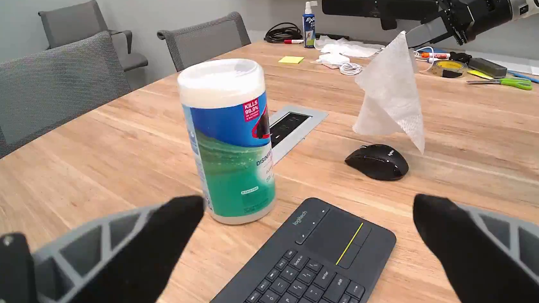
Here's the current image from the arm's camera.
Query: How wide is the black Logitech mouse where the fingers would close on it, in m? Return JSON.
Result: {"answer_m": 0.062}
Query: Can u tell how long the black Logitech mouse is
(Unit: m) Return JSON.
Result: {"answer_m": 0.089}
